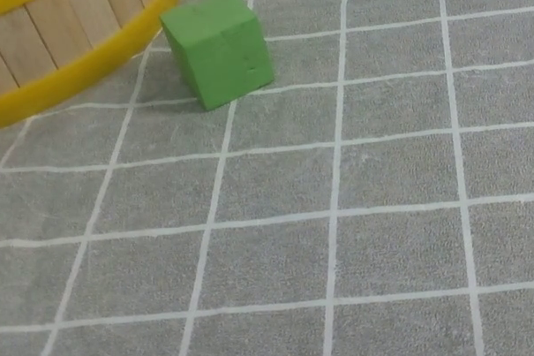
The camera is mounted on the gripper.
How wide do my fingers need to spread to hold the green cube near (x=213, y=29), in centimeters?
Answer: 3.8 cm
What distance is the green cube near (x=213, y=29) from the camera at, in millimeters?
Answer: 340 mm
